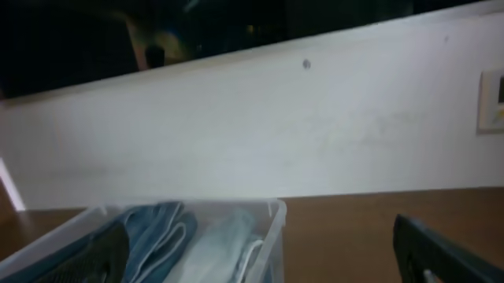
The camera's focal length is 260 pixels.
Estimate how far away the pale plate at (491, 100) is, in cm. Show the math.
Real size ~ 12.9 cm
Opposite edges: (490, 71), (490, 132)
Apparent size = 132 - 71 = 61 px
Distance from the camera = focal length * real size / apparent size = 260 * 12.9 / 61 = 55.0 cm
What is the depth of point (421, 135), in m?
0.57
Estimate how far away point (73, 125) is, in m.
0.78
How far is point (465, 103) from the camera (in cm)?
53.2
